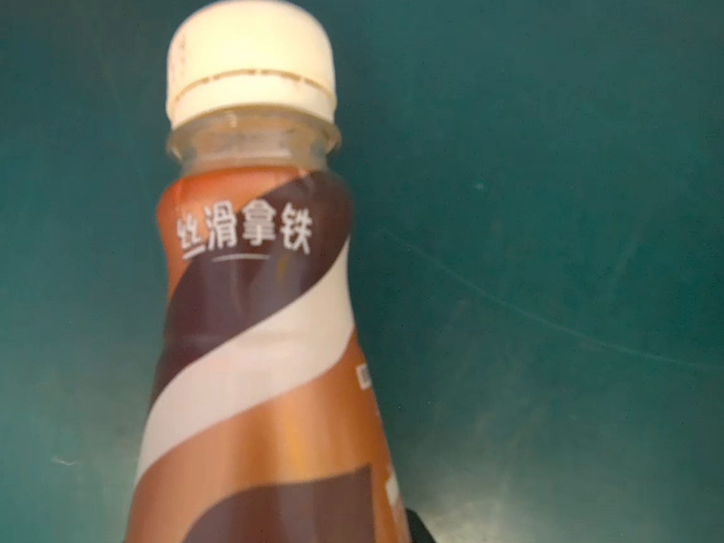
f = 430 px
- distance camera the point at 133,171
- Close to 10.4 cm.
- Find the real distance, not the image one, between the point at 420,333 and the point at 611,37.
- Straight line: 7.4 cm.
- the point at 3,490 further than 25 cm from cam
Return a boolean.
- false
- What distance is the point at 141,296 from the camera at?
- The depth is 10.6 cm.
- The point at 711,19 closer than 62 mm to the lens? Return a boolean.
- false
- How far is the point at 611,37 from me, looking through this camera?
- Estimated at 10.9 cm.
